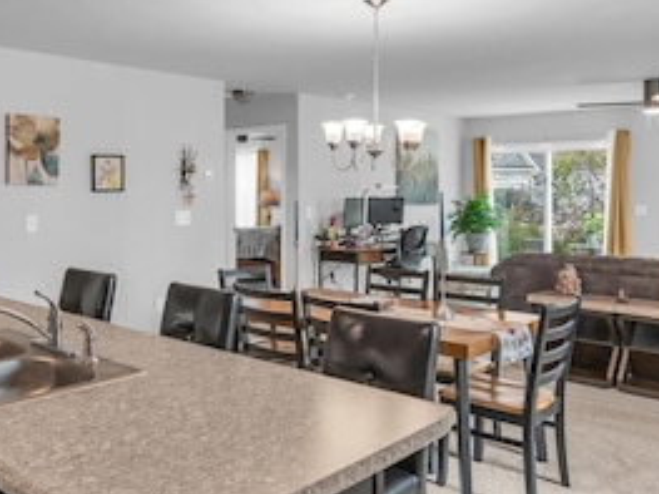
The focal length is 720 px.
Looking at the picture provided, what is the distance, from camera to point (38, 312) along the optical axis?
2933mm

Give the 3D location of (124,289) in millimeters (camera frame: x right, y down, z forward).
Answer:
(-1656, 330, 5645)

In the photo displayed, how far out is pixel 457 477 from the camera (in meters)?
3.66

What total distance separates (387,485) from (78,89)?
13.4 feet

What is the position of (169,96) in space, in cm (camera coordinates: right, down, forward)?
(-135, -126, 583)

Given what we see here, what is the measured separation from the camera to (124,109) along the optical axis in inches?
215

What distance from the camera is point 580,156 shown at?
9735 mm

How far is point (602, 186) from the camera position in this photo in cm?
954

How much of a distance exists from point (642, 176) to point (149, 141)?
6.19m

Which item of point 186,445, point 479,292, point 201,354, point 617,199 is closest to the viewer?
point 186,445

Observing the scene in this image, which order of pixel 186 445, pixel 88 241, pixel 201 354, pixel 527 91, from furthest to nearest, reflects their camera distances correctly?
pixel 527 91 > pixel 88 241 > pixel 201 354 > pixel 186 445

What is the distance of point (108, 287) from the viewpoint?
10.4ft

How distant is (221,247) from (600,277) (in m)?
3.11

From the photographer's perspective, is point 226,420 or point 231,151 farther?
point 231,151

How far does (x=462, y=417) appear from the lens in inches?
122

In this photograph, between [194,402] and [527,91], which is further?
[527,91]

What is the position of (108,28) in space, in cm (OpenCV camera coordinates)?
(-132, -130, 409)

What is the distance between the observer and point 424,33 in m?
4.43

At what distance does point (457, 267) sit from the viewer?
33.8 feet

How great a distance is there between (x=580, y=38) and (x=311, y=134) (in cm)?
333

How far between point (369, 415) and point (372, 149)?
8.99 ft

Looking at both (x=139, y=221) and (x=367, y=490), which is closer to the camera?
(x=367, y=490)

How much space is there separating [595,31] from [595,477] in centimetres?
256
